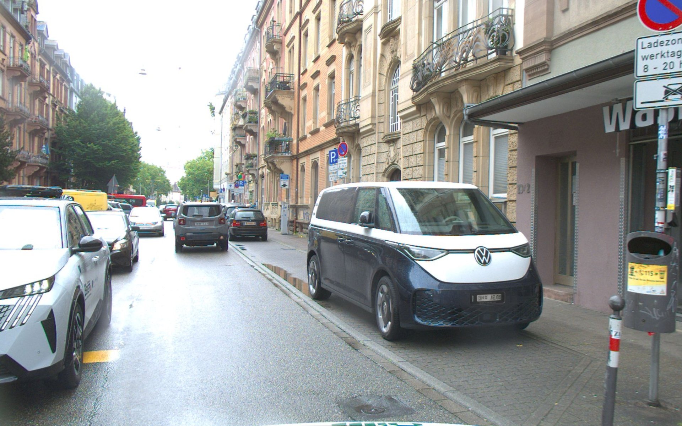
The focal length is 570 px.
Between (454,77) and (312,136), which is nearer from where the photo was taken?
(454,77)

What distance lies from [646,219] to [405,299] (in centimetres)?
406

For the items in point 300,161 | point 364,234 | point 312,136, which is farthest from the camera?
point 300,161

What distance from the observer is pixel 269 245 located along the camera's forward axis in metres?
23.1

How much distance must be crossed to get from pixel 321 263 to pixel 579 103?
4687 millimetres

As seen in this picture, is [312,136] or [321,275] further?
[312,136]

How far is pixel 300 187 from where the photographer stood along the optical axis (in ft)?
102

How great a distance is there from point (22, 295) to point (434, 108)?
11628 millimetres

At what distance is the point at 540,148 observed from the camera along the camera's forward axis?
10134 mm

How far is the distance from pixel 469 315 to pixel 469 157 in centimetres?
767

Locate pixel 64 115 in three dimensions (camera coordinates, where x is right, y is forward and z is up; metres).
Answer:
(-34.64, 70.54, 11.03)

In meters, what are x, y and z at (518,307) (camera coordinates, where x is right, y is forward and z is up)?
(1.91, 6.40, -1.05)

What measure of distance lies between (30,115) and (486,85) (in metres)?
49.3

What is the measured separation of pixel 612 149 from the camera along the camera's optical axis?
8.41 metres

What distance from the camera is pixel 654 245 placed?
27.1 ft

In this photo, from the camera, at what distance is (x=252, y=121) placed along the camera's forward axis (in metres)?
48.0

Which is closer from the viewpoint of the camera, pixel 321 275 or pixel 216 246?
pixel 321 275

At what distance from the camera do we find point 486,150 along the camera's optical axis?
1254cm

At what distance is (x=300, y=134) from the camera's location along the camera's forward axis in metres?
31.2

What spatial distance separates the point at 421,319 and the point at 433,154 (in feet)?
30.9

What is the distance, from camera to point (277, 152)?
3408 cm

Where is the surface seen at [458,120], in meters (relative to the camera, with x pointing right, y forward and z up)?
(2.67, 13.77, 2.03)

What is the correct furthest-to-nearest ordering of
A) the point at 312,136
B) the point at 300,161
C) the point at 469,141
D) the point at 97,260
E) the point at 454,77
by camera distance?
1. the point at 300,161
2. the point at 312,136
3. the point at 469,141
4. the point at 454,77
5. the point at 97,260
